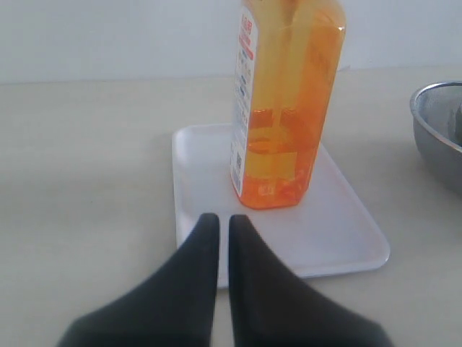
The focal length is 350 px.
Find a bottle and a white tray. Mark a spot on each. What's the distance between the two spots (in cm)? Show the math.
Bottle: pixel (291, 39), depth: about 27.6 cm
White tray: pixel (328, 235), depth: about 35.3 cm
Difference in the image plane: about 17.5 cm
Depth difference = 35.3 - 27.6 = 7.7 cm
Total distance = sqrt(difference in the image plane^2 + depth difference^2) = sqrt(17.5^2 + 7.7^2) = 19.1 cm
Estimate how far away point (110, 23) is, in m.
0.60
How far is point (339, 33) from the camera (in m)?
0.28
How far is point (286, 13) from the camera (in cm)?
27.6
